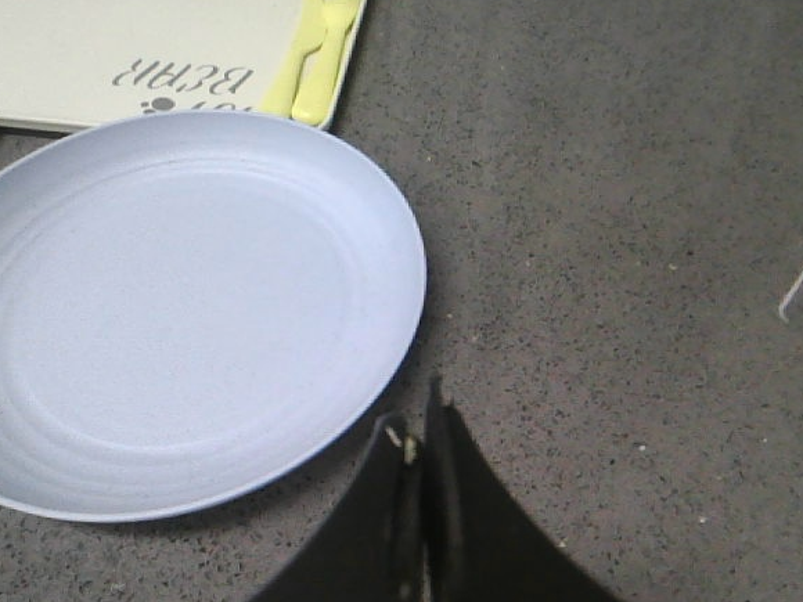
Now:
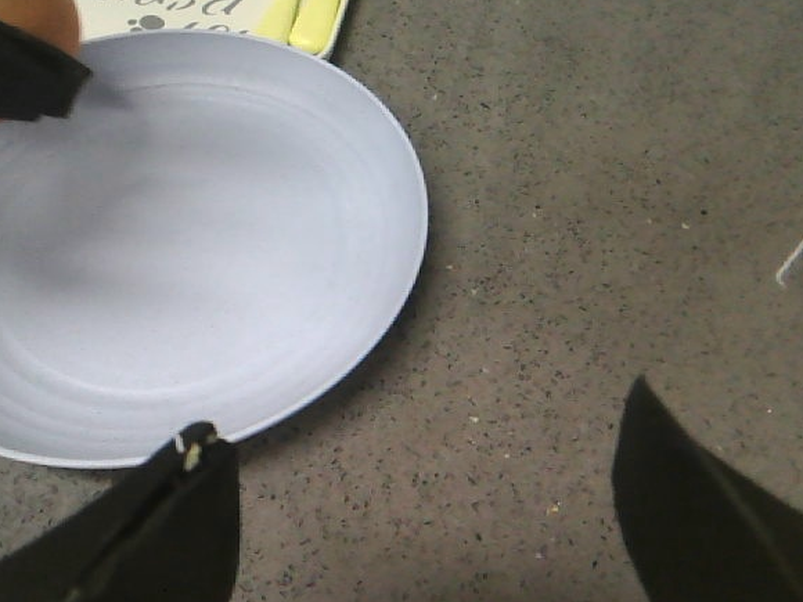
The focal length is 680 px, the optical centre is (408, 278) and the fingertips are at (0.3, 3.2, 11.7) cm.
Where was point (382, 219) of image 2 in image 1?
[384, 274]
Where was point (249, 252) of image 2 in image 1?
[259, 312]
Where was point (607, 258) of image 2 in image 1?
[599, 300]
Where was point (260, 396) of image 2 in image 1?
[274, 446]
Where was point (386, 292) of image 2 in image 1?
[390, 343]
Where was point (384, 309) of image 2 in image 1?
[388, 359]
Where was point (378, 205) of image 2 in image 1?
[379, 261]
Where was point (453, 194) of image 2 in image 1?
[450, 247]
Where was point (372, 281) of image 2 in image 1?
[376, 333]
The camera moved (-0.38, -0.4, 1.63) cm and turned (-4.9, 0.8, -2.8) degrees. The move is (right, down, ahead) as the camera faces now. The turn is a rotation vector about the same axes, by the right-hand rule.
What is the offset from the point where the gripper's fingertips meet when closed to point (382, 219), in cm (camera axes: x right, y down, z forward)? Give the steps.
In image 1: (384, 274)
Lens distortion: small
Without the rotation = (384, 274) rotated by (4.9, -0.8, 2.8) degrees = (376, 214)
Disparity in x = 376 - 382 = -6 px, too small to triangulate
Depth ≈ 30.7 cm
Right of the camera = (x - centre x) * depth / focal length = (382 - 408) * 30.7 / 680 = -1.2 cm
Down from the camera = (y - centre y) * depth / focal length = (219 - 278) * 30.7 / 680 = -2.7 cm
Offset = (right, down, depth) - fingertips = (-1.2, -2.7, 30.7) - (0.3, 3.2, 11.7) = (-1.5, -5.9, 19.0) cm
Between the fingers? no
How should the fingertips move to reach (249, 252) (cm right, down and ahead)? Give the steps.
In image 1: (259, 312)
Lens distortion: small
Without the rotation = (259, 312) rotated by (4.9, -0.8, 2.8) degrees = (249, 246)
Disparity in y = 246 - 252 = -6 px, too small to triangulate
Depth ≈ 30.5 cm
Right of the camera = (x - centre x) * depth / focal length = (249 - 408) * 30.5 / 680 = -7.1 cm
Down from the camera = (y - centre y) * depth / focal length = (252 - 278) * 30.5 / 680 = -1.2 cm
Offset = (right, down, depth) - fingertips = (-7.1, -1.2, 30.5) - (0.3, 3.2, 11.7) = (-7.4, -4.4, 18.8) cm
Between the fingers? no
